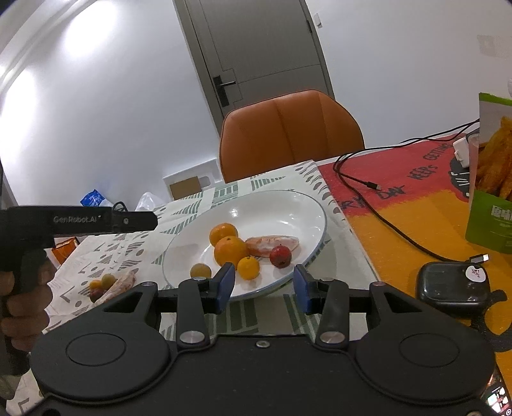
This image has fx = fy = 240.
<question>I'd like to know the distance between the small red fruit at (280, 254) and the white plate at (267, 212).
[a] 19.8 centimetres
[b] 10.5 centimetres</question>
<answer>b</answer>
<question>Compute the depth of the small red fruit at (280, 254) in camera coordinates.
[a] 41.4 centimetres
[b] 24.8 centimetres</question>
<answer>b</answer>
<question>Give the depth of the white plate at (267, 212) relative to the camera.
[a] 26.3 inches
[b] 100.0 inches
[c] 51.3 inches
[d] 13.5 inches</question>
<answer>d</answer>
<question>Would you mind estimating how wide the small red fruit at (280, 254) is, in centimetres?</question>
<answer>2.3 centimetres</answer>
